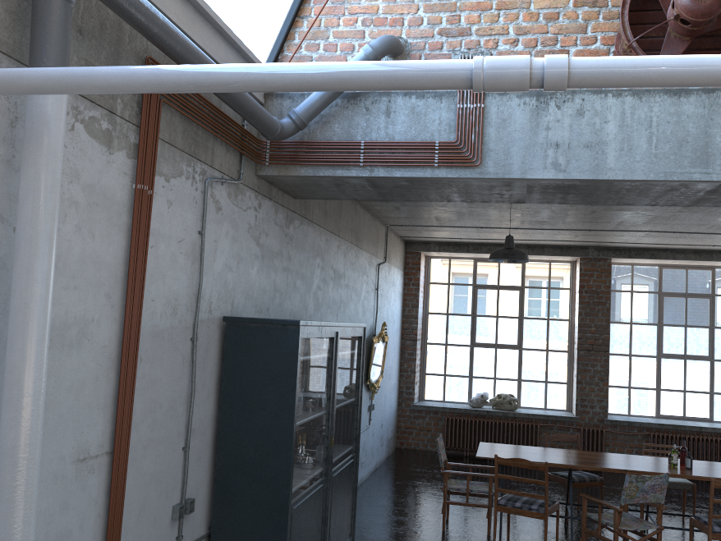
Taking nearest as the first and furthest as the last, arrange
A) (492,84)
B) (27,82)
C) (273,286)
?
(492,84)
(27,82)
(273,286)

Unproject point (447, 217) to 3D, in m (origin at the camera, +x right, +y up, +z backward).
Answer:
(1.27, 0.77, -10.65)

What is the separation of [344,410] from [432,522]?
2.76 m

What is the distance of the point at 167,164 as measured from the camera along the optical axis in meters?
4.32

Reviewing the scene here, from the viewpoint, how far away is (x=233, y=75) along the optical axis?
2.40 meters

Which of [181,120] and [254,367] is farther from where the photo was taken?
[254,367]

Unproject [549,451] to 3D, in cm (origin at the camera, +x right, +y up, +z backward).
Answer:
(225, -215, -866)

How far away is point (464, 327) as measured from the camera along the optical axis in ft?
47.2

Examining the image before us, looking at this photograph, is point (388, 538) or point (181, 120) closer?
point (181, 120)

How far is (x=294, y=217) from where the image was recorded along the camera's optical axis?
684cm

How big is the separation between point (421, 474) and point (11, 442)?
9.26 m

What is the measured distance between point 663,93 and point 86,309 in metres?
4.14

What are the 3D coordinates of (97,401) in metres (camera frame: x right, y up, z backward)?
(-1.33, -0.66, -3.69)

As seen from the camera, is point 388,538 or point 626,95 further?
point 388,538

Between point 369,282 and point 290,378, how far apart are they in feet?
18.2

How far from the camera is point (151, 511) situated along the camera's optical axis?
4.31 metres

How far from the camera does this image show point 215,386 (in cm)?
517

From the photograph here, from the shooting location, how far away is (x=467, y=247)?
13.6 metres

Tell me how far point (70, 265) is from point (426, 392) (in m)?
11.6

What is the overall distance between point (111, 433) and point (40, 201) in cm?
153

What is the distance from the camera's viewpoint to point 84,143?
349 cm

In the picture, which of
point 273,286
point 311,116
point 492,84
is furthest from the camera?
point 273,286

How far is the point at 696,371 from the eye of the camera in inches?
530
